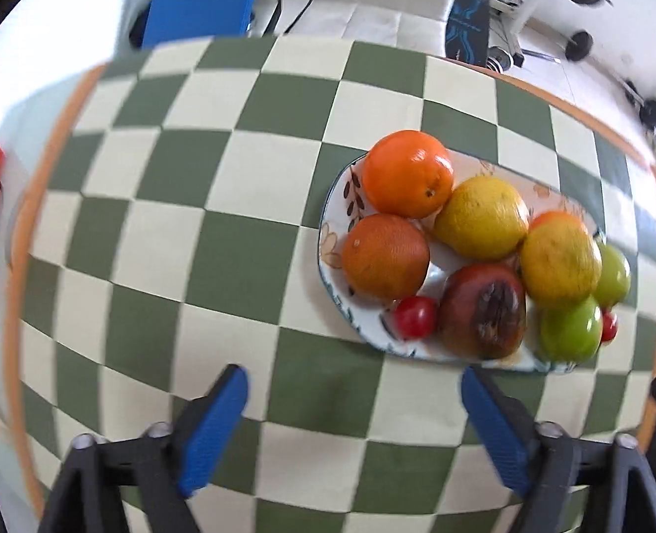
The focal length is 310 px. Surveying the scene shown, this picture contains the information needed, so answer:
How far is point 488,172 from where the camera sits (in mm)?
213

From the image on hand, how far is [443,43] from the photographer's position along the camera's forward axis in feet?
2.060

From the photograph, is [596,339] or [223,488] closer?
[596,339]

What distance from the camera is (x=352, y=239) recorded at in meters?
0.177

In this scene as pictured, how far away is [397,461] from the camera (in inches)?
7.95

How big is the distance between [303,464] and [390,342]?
0.122m

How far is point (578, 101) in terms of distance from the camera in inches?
44.87

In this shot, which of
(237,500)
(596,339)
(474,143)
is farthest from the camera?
(474,143)

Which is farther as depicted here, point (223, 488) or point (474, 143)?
point (474, 143)

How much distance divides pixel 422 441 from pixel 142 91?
0.442m

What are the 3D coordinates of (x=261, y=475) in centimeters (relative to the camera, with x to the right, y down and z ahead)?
(-5.8, 16.7, 19.9)

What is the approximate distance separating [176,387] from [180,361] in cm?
2.3

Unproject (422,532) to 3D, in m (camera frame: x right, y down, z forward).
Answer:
(0.081, 0.245, 0.189)

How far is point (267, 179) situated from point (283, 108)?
0.073 metres

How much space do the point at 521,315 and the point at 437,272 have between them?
7.0 cm

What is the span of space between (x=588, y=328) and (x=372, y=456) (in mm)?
196

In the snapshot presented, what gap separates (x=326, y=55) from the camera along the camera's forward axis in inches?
10.10

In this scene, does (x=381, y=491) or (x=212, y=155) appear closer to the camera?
(x=381, y=491)

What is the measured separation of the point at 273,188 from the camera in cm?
23.3

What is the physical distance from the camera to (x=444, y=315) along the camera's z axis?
173 mm

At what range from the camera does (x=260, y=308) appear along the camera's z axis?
22.0 cm

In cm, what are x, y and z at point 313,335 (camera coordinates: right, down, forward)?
(-1.1, 5.0, 21.7)

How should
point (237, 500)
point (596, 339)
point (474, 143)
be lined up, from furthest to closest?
point (474, 143) → point (237, 500) → point (596, 339)
